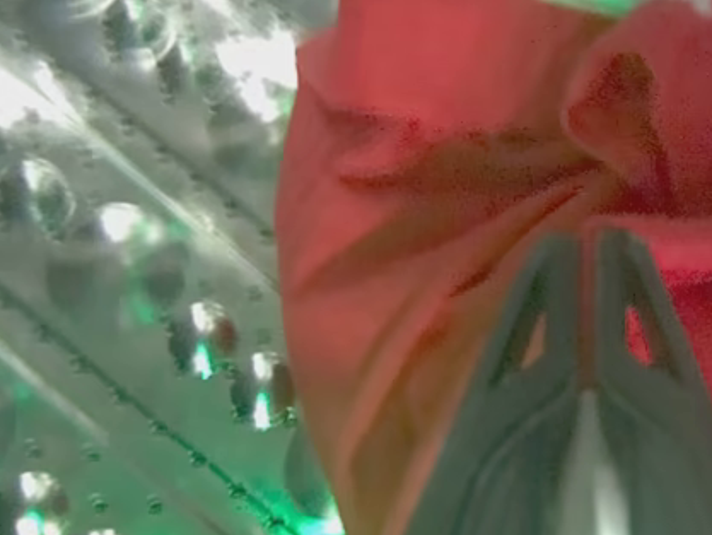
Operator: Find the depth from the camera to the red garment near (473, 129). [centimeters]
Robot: 16.3
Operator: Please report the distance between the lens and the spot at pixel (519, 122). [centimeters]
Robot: 16.0
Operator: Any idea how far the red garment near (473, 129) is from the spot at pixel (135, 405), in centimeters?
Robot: 13.2
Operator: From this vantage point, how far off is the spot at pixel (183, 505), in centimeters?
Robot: 24.3
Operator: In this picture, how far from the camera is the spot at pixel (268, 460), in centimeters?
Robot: 24.5
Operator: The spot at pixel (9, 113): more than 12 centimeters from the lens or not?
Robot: yep
